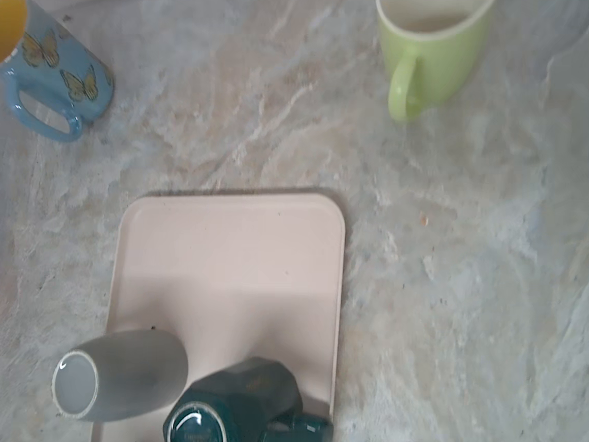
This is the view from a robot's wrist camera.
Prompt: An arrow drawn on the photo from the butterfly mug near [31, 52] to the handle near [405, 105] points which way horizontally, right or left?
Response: Right.

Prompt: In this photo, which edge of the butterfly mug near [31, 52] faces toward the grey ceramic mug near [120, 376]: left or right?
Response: Right.

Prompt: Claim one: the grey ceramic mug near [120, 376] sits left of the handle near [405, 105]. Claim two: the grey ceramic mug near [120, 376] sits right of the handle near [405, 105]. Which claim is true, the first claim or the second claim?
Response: The first claim.

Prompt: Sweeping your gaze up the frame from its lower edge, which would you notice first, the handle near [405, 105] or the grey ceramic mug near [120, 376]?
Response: The grey ceramic mug.

